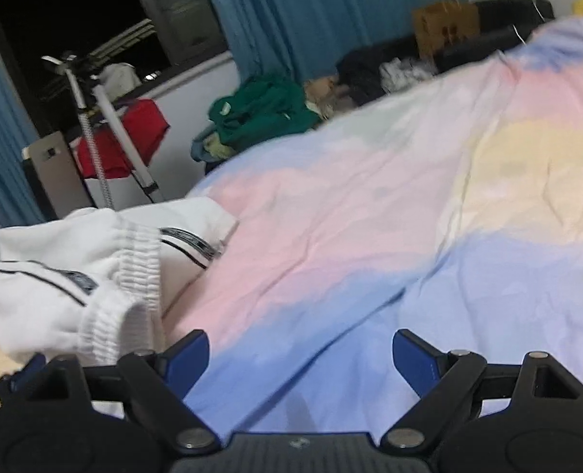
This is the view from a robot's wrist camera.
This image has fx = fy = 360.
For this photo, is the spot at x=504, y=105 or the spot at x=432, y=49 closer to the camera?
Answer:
The spot at x=504, y=105
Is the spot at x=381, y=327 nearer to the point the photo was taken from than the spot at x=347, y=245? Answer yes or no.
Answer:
Yes
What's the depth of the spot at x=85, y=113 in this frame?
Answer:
104.7 cm
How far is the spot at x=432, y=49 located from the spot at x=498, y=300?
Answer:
159.6 cm
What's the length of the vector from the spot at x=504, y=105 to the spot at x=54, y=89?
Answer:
228.8 cm
